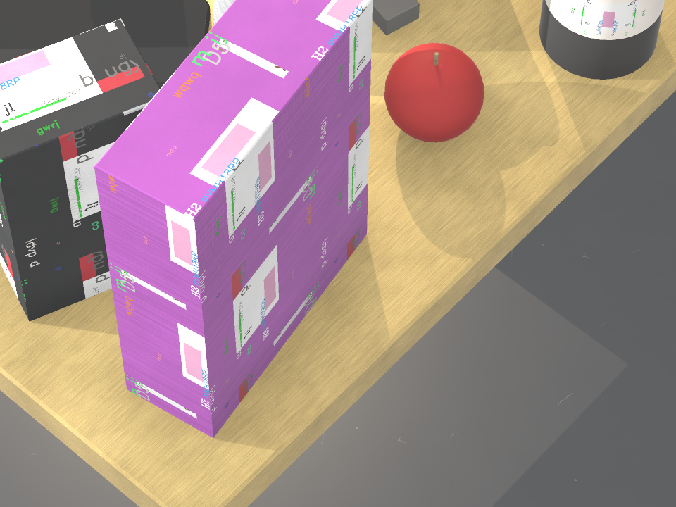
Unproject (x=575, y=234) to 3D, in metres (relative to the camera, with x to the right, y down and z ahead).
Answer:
(0.238, -0.019, 2.304)

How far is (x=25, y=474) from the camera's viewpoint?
2153mm

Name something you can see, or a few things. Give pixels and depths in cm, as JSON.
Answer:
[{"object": "box", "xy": [237, 200], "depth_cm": 117.2}]

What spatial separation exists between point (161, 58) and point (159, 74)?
14mm

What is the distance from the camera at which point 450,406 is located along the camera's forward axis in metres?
2.194

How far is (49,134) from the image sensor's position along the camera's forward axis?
1.234 m

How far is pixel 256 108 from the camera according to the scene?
116.8cm

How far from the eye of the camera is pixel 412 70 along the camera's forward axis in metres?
1.396

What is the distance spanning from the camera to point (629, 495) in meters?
2.143

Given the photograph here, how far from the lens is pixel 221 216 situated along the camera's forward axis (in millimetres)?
1162

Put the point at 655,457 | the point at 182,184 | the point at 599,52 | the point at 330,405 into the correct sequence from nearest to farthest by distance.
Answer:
the point at 182,184 < the point at 330,405 < the point at 599,52 < the point at 655,457

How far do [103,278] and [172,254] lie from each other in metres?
0.196

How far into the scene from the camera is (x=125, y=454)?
4.302ft

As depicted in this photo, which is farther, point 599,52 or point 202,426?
point 599,52

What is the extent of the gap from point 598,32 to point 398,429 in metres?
0.823

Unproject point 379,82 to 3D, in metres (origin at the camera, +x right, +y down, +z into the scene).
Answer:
(0.026, -0.108, 1.459)

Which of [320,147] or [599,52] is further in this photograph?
[599,52]

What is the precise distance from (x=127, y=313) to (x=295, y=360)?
131 millimetres
